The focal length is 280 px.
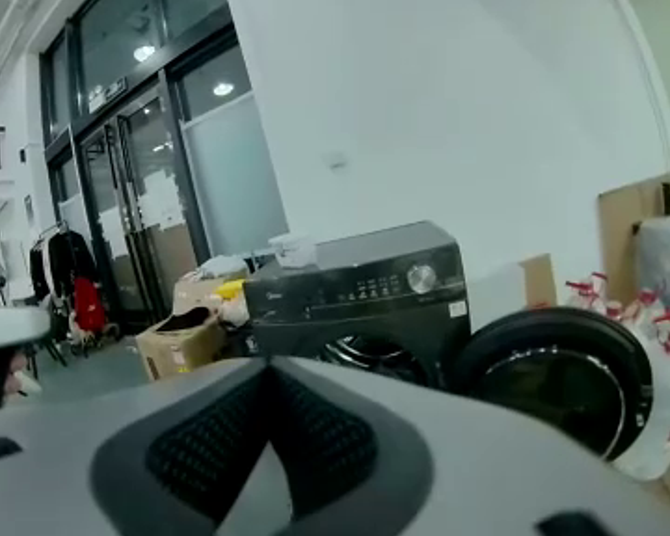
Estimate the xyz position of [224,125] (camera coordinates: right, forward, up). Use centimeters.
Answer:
(-82.7, 185.3, 109.7)

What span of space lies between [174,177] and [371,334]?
7.107ft

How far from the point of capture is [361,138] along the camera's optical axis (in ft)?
4.590

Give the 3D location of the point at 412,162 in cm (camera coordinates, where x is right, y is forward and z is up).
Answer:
(41.3, 139.4, 52.6)

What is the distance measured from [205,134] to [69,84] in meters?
2.393

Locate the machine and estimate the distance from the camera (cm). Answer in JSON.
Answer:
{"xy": [361, 287], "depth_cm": 69.7}

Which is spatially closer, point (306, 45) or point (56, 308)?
point (306, 45)

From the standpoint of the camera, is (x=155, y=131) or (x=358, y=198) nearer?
(x=358, y=198)

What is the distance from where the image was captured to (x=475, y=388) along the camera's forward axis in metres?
0.611

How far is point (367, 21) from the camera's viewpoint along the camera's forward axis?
1.185 m

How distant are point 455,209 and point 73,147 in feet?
12.560

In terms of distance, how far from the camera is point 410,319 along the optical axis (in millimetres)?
700

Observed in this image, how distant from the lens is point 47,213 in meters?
2.418

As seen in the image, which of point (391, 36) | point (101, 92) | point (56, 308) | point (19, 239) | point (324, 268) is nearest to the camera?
point (324, 268)

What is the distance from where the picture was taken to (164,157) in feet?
6.617

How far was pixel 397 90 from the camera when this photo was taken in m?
1.288

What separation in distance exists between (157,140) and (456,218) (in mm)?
2437

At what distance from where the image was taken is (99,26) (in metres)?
1.788
